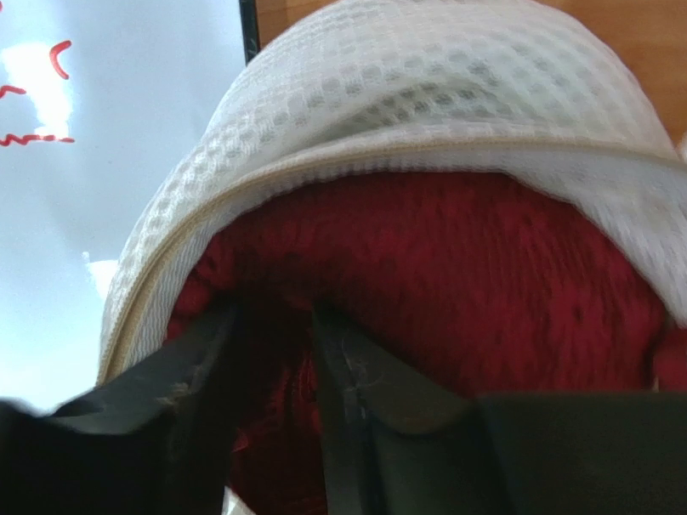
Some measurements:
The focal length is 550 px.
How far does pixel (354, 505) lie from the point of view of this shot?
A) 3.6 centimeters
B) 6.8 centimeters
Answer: B)
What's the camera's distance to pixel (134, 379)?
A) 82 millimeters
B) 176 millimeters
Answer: A)
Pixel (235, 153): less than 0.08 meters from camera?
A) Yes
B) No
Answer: B)
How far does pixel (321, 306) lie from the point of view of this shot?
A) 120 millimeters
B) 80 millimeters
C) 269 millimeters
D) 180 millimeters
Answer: A)
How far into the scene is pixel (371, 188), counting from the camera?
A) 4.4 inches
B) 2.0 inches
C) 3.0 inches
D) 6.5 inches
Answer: A)
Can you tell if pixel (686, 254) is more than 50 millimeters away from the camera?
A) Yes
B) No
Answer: A)
